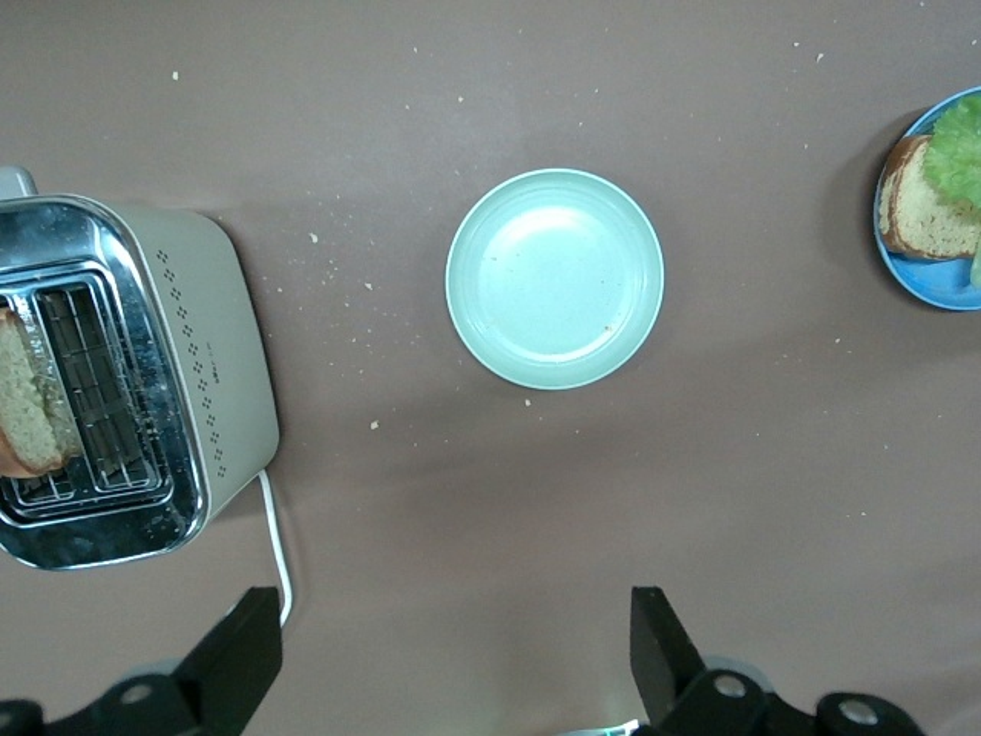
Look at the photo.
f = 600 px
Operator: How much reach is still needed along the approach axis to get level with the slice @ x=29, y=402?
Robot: Close to 214mm.
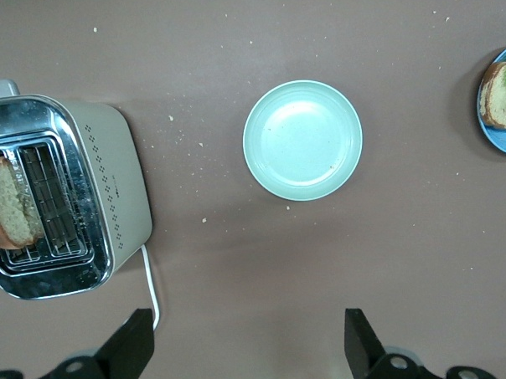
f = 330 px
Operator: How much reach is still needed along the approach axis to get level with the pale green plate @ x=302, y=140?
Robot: Close to 407mm.
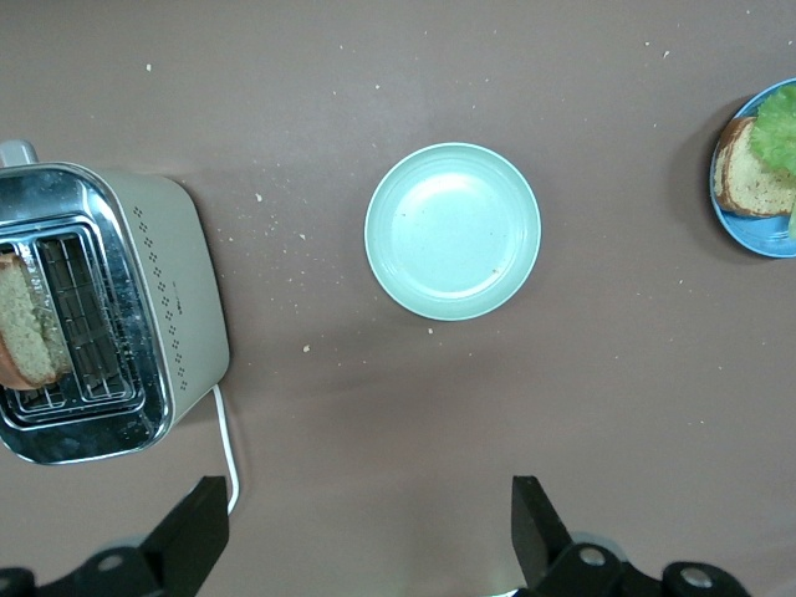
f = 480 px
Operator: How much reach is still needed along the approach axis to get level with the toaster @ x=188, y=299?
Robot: Close to 313mm.
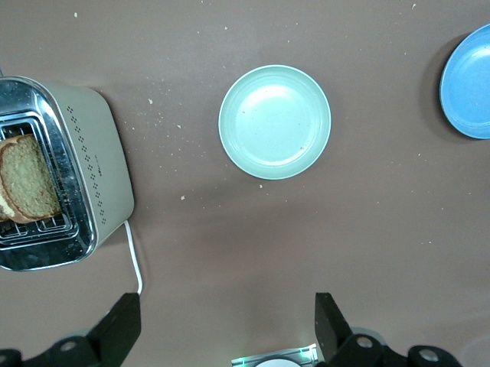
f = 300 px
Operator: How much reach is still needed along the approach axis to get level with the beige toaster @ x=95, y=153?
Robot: Close to 275mm.
